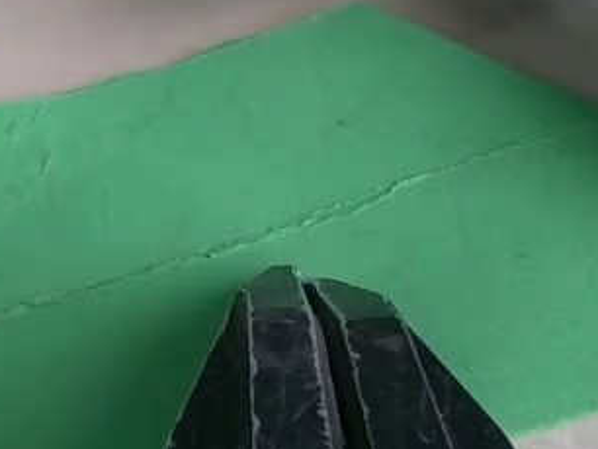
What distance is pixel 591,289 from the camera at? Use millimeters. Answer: Around 103 millimeters.
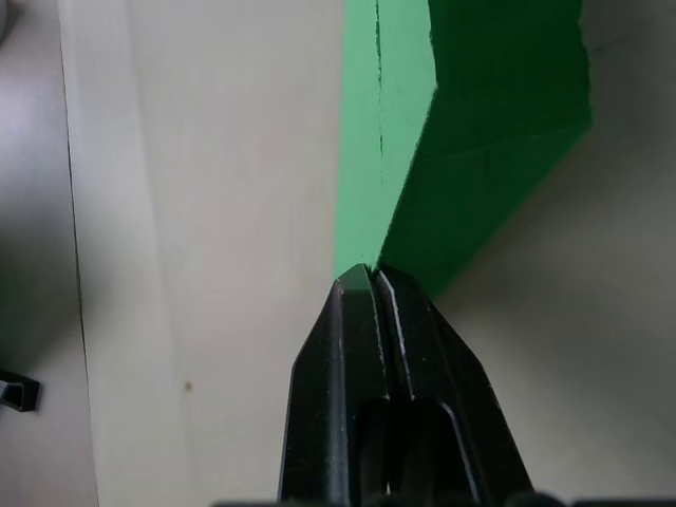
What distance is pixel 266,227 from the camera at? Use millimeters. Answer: Around 145 millimeters.
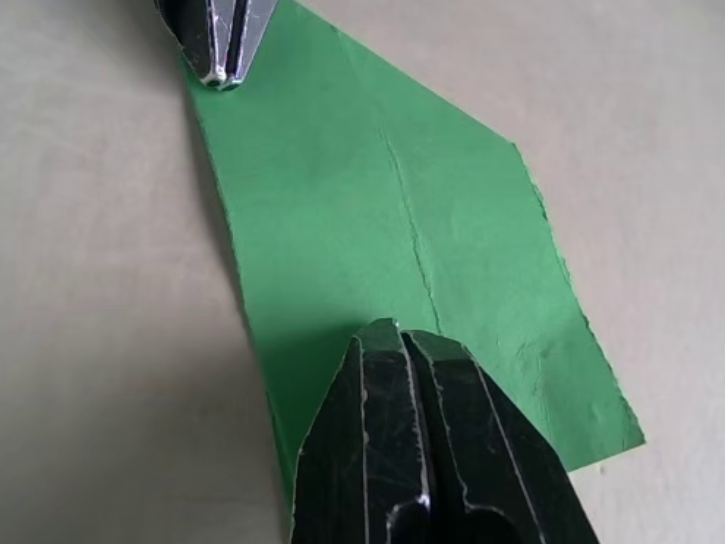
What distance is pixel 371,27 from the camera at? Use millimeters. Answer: Around 146 millimeters.
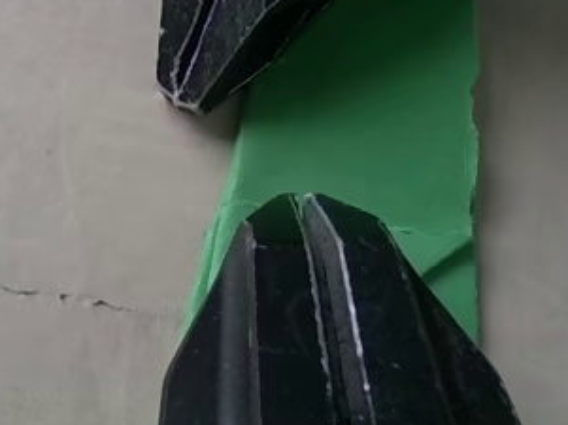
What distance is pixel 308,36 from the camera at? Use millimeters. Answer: Around 117 millimeters.
